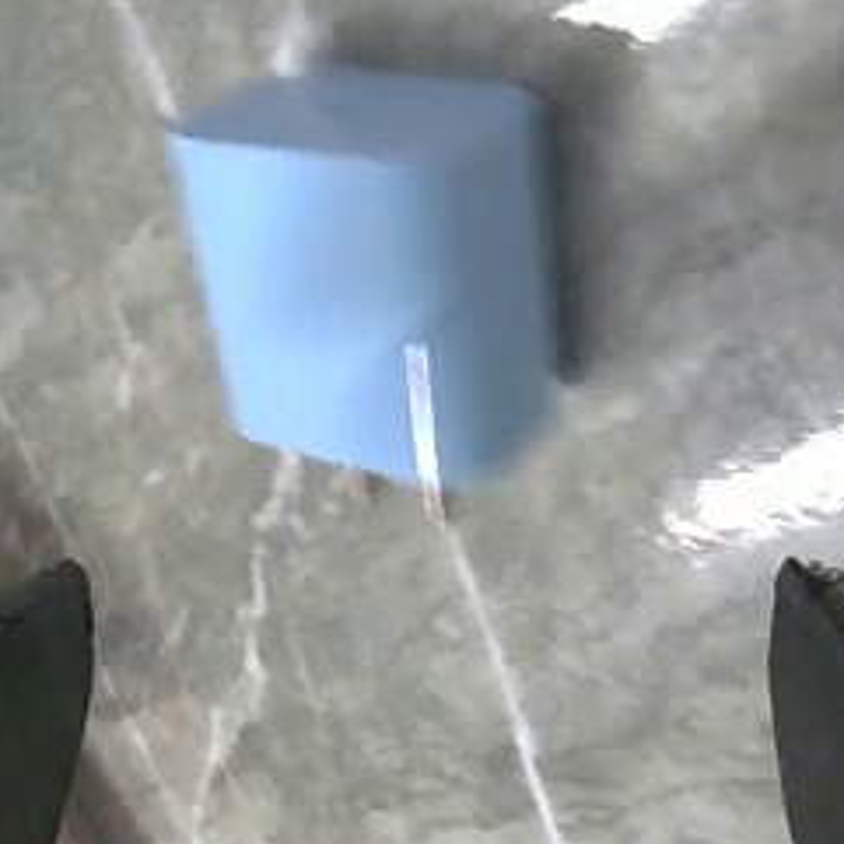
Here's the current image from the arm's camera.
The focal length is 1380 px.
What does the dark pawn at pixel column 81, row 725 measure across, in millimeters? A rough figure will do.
not in this picture

Locate the cube with one point.
column 369, row 271

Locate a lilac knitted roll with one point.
can't see any lilac knitted roll

